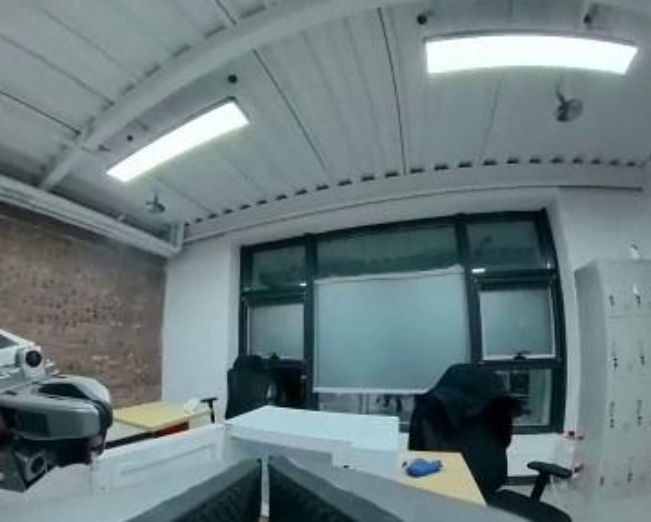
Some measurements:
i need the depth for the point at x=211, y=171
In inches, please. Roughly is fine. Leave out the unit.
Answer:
100
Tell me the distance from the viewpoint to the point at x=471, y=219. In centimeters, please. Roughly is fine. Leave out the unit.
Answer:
295
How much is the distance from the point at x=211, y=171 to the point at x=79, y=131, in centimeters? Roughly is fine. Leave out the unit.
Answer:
123
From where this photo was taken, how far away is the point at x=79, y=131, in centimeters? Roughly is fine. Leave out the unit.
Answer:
165
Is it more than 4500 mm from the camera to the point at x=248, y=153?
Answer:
no
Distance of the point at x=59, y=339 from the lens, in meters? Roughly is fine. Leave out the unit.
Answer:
1.87
